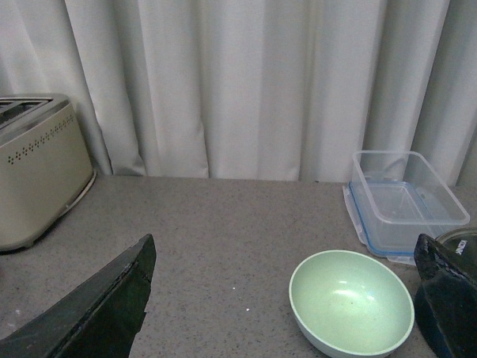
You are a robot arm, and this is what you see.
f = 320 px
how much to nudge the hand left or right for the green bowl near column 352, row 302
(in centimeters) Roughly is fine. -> Right: 12 cm
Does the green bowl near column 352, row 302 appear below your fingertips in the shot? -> Yes
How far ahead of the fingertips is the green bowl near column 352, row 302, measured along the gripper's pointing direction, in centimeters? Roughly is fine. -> ~19 cm
